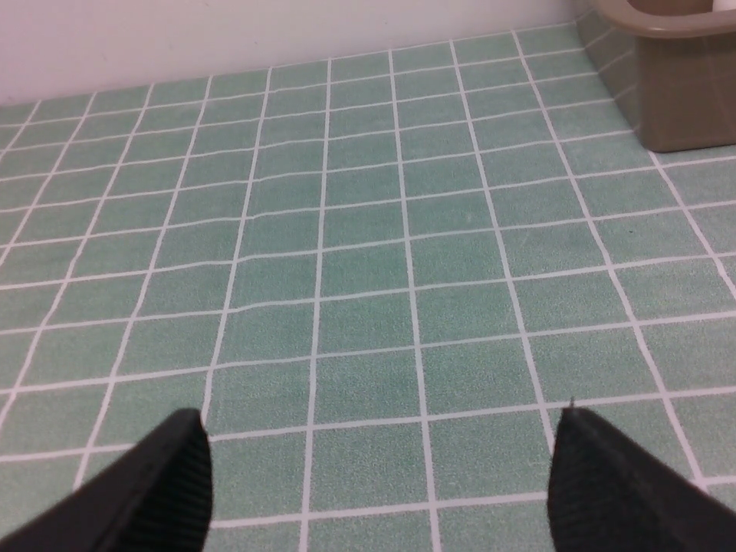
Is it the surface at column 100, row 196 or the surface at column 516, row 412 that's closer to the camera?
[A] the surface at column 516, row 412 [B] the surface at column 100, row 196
A
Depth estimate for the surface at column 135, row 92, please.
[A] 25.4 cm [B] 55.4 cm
B
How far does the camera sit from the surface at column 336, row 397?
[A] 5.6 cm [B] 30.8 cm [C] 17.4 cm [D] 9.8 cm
B
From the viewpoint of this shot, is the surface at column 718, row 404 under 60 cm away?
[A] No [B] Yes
B
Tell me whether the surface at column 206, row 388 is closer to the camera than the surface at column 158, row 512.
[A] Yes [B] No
B
